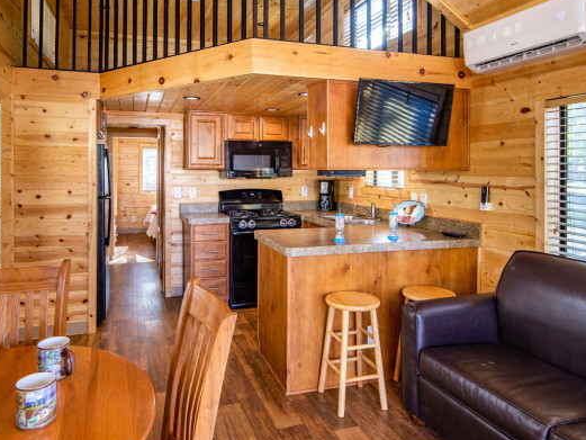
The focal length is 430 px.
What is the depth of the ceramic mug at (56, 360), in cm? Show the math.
Opposite edges: (58, 336), (58, 378)
Real size ≈ 13.7 cm
Size in the image = 378 - 336 = 42 px
Distance from the camera = focal length × real size / size in the image = 430 × 13.7 / 42 = 140.3 cm
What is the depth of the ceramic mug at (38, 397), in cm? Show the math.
Opposite edges: (37, 372), (37, 429)
Real size ≈ 14.8 cm
Size in the image = 429 - 372 = 57 px
Distance from the camera = focal length × real size / size in the image = 430 × 14.8 / 57 = 111.6 cm
